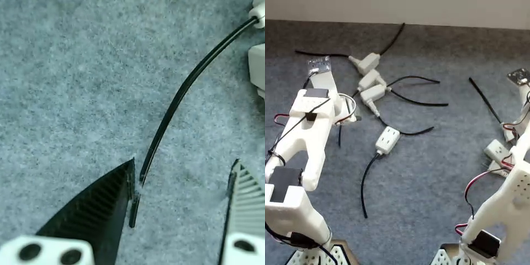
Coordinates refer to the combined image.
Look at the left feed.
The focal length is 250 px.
distance from camera to the point at (x=112, y=47): 5.1 inches
lens-to-point at (x=129, y=252) distance: 6.1 inches
the point at (x=200, y=102) observed depth: 5.3 inches
front-most of the point at (x=237, y=219), the point at (x=55, y=104): The point at (x=237, y=219)
the point at (x=46, y=84) distance to camera: 5.3 inches
the point at (x=38, y=15) z distance from camera: 5.0 inches
